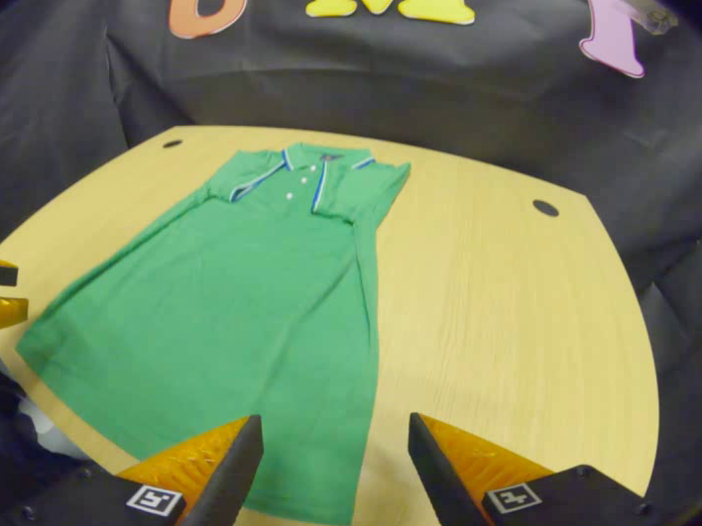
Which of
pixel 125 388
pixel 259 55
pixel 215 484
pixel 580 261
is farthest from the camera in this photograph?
pixel 259 55

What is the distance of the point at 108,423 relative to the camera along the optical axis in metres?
0.178

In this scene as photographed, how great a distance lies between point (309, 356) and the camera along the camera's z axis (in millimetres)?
258

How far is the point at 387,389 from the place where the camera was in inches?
9.33

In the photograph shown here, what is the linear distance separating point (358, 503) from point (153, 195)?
0.567 meters

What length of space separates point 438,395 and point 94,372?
1.047 ft

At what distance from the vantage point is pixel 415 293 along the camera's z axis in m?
0.325

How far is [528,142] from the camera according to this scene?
0.567 m

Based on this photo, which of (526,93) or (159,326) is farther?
(526,93)

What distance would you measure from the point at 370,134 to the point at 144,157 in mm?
547

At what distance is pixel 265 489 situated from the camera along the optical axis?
16.2 cm

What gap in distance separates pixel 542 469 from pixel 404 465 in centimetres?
14.3

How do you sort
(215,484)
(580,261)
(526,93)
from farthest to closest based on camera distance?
(526,93) > (580,261) > (215,484)

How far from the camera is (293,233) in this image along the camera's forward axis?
391 mm

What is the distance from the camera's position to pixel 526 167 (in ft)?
2.023

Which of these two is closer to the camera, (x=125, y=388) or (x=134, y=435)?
(x=134, y=435)

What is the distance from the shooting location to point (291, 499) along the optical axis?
0.158m

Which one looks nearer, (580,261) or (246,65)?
(580,261)

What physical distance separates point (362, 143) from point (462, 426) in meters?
0.643

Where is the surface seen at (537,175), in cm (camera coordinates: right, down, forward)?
(43.2, -23.4, 61.9)

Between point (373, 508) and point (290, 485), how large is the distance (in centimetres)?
6.2

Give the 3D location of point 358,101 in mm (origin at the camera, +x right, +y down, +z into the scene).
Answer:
(22, -411, 628)

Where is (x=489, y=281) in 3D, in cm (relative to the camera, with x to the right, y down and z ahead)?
(16.1, 2.3, 34.5)
